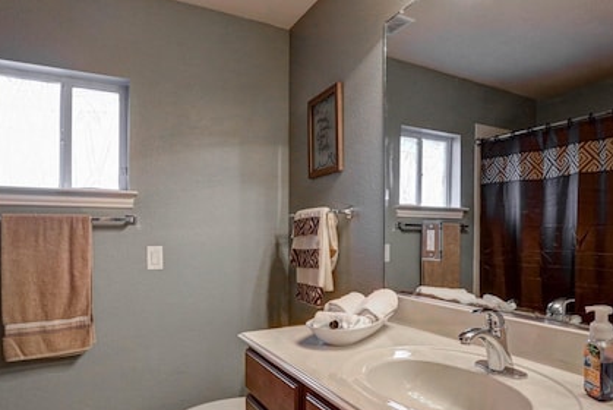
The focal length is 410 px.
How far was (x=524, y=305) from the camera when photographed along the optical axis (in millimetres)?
1120

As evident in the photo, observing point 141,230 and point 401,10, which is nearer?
point 401,10

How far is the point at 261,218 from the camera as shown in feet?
7.87

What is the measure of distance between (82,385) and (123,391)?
181mm

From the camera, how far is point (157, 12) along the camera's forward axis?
2254 mm

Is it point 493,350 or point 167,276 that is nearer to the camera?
point 493,350

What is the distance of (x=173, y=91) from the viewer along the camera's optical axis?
2.25 metres

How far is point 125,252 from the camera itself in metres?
2.11

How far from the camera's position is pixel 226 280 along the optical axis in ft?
7.52

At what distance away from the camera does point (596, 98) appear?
39.9 inches

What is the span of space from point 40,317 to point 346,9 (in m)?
1.95

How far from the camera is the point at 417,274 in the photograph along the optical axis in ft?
5.02

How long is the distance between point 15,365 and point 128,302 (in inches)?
19.8

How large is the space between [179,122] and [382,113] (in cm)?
112

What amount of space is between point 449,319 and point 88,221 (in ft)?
5.41

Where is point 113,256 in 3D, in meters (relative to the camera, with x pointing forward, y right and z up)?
(2.09, -0.93, -0.26)

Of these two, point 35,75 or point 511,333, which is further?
point 35,75

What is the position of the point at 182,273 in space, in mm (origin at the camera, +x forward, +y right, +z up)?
(2203, -639, -360)

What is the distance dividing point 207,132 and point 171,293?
865 mm

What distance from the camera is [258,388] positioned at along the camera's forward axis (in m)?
1.36

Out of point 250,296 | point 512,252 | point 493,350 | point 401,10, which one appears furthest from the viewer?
point 250,296

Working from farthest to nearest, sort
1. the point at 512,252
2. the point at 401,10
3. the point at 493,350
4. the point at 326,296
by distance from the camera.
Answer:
the point at 326,296 → the point at 401,10 → the point at 512,252 → the point at 493,350

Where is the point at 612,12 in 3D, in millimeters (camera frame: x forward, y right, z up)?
(981, 746, 467)
